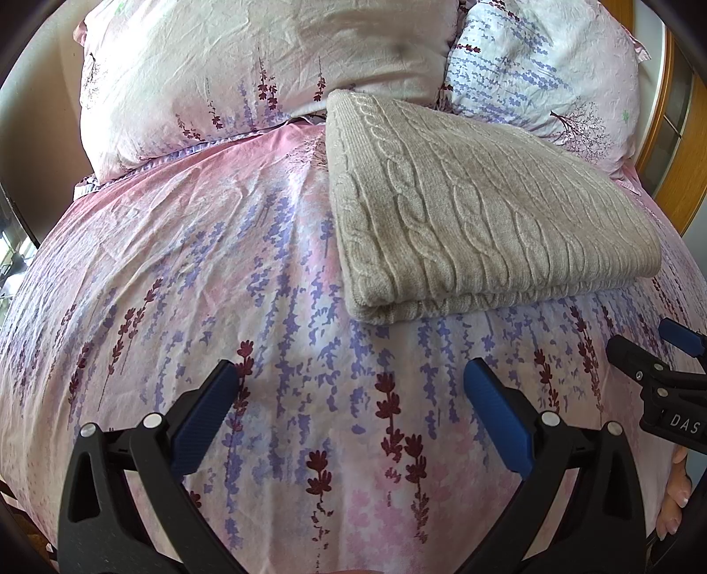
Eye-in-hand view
Work out how far point (420,445) is from the camera's viewpoint.
A) 14.2 cm B) 9.0 cm
-> B
Work out how far point (443,134) is from the camera's viewpoint.
A) 48.3 cm B) 26.5 cm C) 14.5 cm
-> C
Work out how far point (515,187) is from the camera's viewpoint.
A) 26.0 cm B) 12.6 cm
-> B
Work out how far point (139,403) is from the camera's viewpoint.
A) 16.9 cm B) 9.8 cm
-> B
Work out how far point (508,232) is from the camera's viewpoint.
A) 11.2 cm B) 77.9 cm C) 21.4 cm D) 40.8 cm
-> A
Work out how far point (361,135) is from the camera's viewpoint.
A) 25.2 cm B) 13.8 cm
-> B
